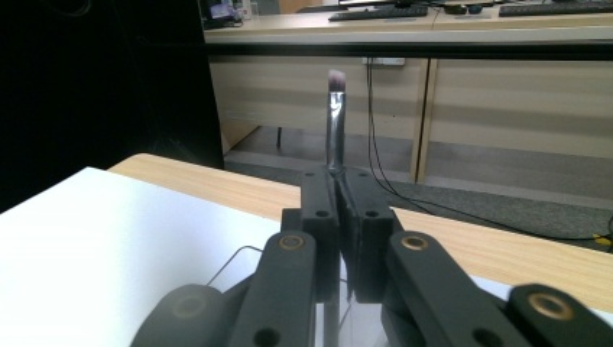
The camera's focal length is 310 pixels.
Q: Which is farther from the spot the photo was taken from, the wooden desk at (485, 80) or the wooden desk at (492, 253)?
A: The wooden desk at (485, 80).
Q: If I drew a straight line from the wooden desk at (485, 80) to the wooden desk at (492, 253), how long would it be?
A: About 106.8 cm.
